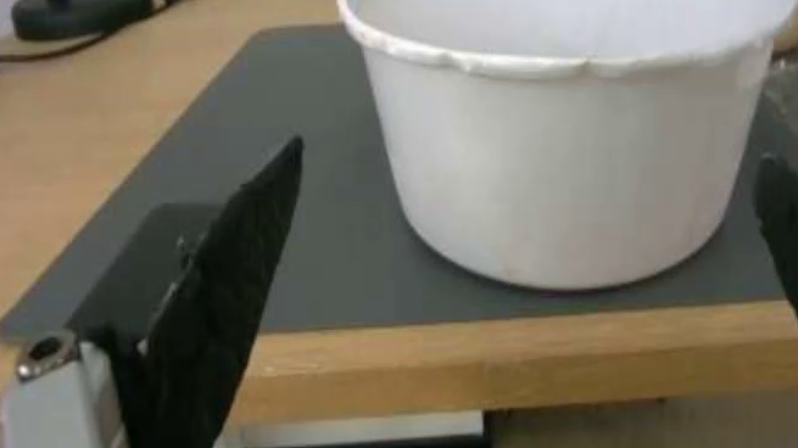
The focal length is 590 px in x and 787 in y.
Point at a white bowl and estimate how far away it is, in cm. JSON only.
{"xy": [568, 72], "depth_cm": 22.6}
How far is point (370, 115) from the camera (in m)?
0.445
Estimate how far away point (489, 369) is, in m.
0.258
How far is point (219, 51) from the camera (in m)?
0.588
